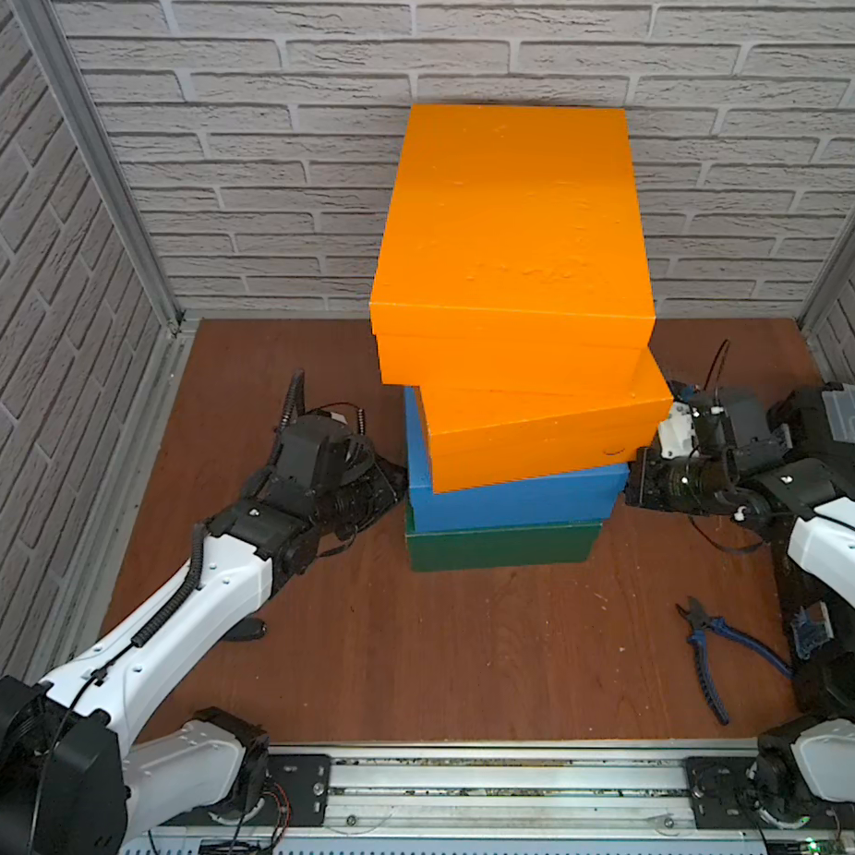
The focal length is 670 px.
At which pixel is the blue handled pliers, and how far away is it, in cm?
(701, 622), 87.2 cm
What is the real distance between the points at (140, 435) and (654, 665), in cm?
86.2
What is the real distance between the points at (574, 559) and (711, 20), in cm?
73.8
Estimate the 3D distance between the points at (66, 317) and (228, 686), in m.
0.553
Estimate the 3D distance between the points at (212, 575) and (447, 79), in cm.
72.6
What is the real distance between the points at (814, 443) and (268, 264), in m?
0.908
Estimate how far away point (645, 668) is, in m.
0.848
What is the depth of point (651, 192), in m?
1.081
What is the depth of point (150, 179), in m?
1.048
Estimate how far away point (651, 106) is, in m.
0.966
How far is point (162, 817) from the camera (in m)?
0.552
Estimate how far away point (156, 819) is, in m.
0.540
